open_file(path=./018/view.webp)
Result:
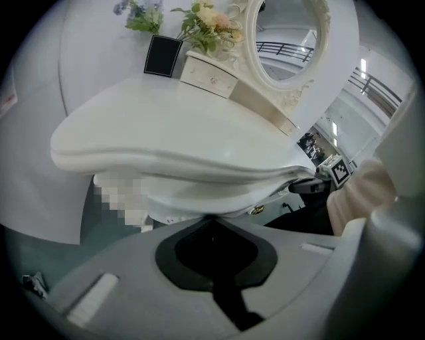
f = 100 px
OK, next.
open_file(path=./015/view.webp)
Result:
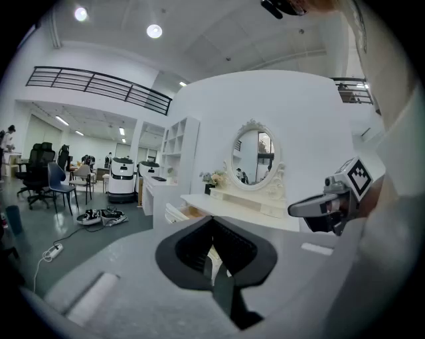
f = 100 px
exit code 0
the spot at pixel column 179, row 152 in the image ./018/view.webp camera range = 0.078 meters.
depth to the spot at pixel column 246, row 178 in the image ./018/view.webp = 0.104 meters.
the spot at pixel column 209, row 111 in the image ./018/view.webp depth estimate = 0.165 meters.
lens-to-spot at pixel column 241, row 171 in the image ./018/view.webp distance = 0.098 meters.
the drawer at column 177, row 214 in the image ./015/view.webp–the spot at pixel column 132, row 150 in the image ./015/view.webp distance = 3.049 meters.
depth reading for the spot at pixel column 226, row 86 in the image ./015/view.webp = 1.312 meters.
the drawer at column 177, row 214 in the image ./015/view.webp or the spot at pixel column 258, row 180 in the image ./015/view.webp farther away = The spot at pixel column 258, row 180 in the image ./015/view.webp.
